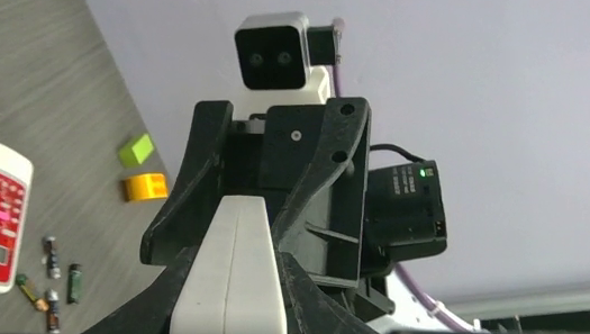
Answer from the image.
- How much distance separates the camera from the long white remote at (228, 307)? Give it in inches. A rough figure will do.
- I'd say 3 inches.
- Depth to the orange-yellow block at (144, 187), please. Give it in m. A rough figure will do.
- Maybe 0.62 metres.
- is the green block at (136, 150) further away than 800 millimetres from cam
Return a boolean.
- false
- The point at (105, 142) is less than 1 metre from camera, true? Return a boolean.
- true
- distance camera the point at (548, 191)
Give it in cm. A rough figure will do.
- I'd estimate 74 centimetres.
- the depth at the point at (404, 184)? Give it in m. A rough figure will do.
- It's about 0.33 metres away.
